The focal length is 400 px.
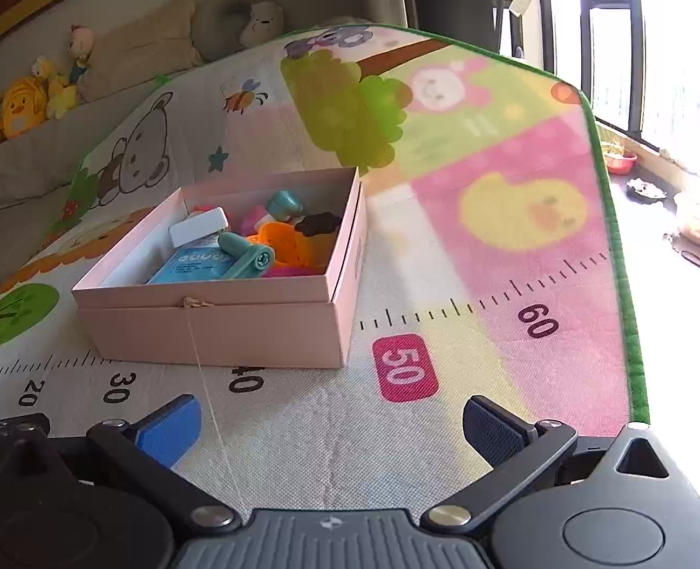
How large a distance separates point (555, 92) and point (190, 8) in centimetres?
126.4

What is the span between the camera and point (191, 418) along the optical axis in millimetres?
116

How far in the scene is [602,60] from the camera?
2221mm

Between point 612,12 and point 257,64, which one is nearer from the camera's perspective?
point 257,64

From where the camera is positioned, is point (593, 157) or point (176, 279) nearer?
point (176, 279)

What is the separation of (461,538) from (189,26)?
1.49 metres

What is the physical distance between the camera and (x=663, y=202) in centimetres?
164.1

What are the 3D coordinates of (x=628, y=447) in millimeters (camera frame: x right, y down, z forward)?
(64, 36, 70)

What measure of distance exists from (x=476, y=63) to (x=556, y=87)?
0.12m

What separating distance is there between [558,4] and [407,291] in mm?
3602

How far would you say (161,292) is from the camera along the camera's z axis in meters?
0.24

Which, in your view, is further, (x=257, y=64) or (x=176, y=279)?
(x=257, y=64)

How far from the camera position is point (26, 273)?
45.0cm

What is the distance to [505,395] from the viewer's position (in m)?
0.22

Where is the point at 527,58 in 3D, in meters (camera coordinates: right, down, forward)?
(1.720, -2.183, 3.162)

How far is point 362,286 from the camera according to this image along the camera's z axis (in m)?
0.33

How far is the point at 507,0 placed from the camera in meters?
1.16

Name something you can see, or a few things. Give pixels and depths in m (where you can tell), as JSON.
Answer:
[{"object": "grey sofa", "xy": [29, 154], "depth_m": 1.168}, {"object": "white adapter", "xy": [199, 227], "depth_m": 0.308}, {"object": "pink cardboard box", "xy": [229, 321], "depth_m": 0.240}, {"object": "orange pumpkin toy", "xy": [285, 245], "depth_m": 0.322}, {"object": "blue packet", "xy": [194, 264], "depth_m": 0.288}, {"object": "thin thread", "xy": [209, 402]}]
